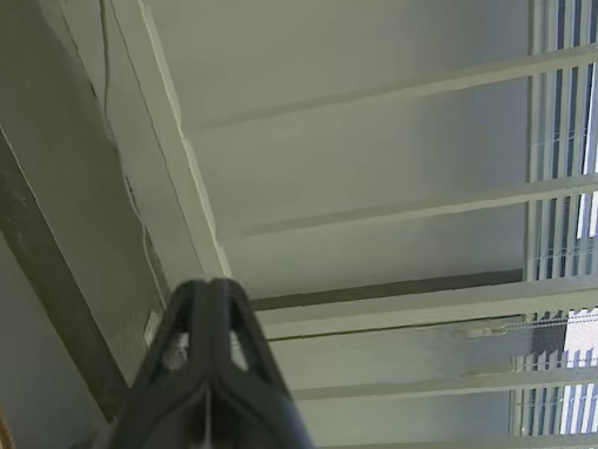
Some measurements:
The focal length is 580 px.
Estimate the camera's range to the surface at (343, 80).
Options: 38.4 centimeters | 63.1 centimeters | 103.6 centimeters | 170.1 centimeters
103.6 centimeters
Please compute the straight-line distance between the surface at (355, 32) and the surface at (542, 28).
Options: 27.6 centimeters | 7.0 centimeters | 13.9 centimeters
27.6 centimeters
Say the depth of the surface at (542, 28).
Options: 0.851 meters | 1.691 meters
0.851 meters
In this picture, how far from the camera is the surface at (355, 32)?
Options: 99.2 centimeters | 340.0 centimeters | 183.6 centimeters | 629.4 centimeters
99.2 centimeters
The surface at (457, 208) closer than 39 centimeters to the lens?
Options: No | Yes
No
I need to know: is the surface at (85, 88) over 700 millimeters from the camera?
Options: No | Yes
Yes
